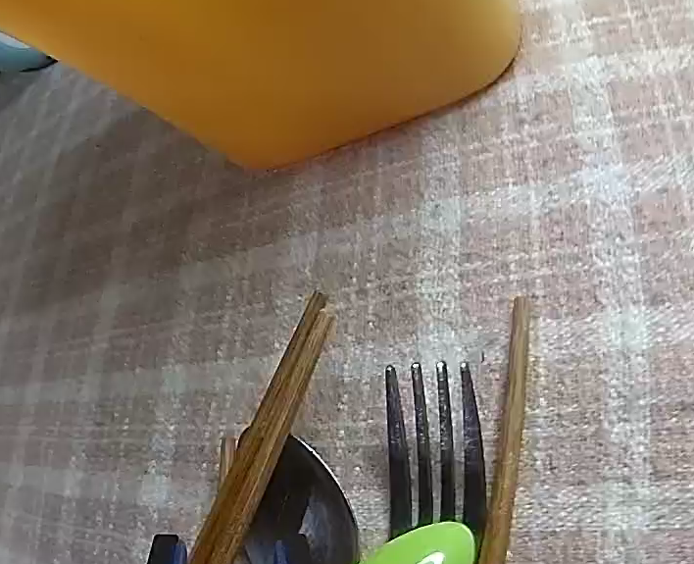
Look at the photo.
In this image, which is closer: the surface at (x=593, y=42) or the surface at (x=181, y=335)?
Closer: the surface at (x=593, y=42)
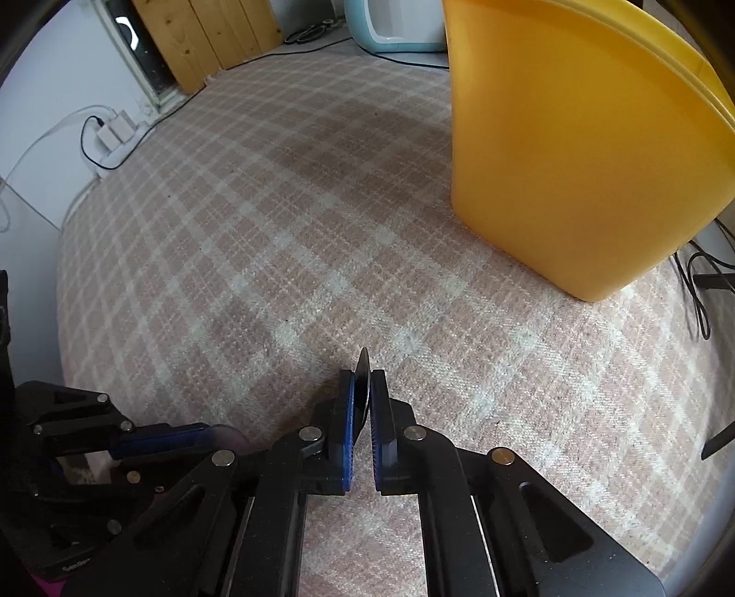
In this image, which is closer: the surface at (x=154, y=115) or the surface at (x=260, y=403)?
Closer: the surface at (x=260, y=403)
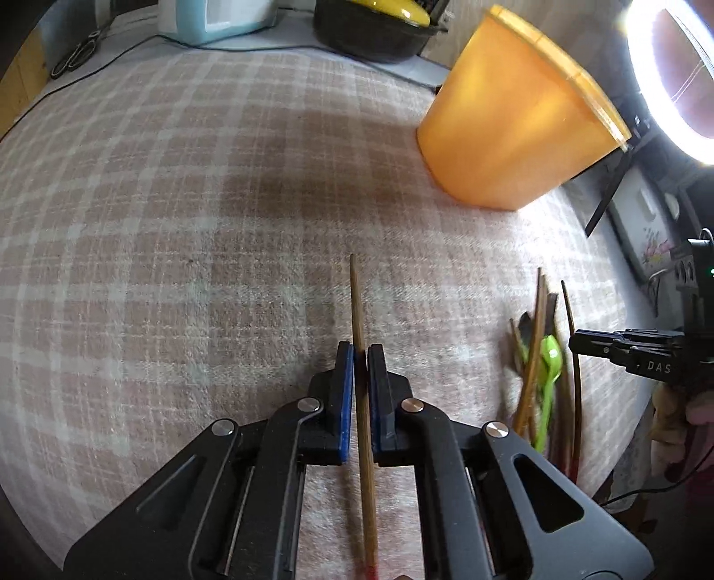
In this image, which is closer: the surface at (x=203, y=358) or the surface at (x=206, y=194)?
Closer: the surface at (x=203, y=358)
